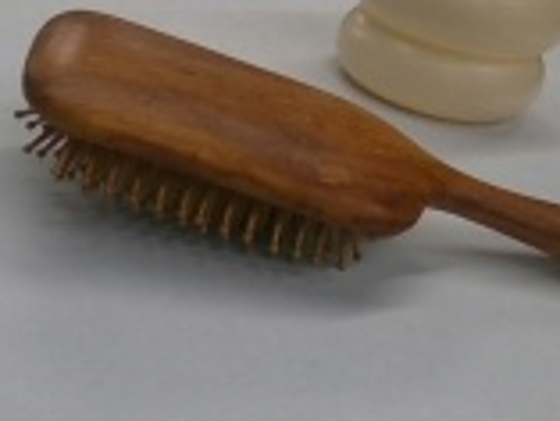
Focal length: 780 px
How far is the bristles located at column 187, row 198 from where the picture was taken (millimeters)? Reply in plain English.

Close to 230 millimetres.

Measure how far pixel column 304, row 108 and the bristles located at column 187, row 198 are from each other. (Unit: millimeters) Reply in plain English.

approx 49 millimetres

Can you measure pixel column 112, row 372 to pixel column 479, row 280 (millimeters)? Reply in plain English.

Around 142 millimetres, point to point.

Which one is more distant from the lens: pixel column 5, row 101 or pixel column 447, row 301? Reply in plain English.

It would be pixel column 5, row 101.

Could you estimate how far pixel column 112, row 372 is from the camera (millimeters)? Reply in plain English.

It's roughly 191 millimetres from the lens.

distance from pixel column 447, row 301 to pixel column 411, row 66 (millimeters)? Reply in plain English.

Somewhere around 157 millimetres.

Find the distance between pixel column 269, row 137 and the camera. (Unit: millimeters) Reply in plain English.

Approximately 232 millimetres.

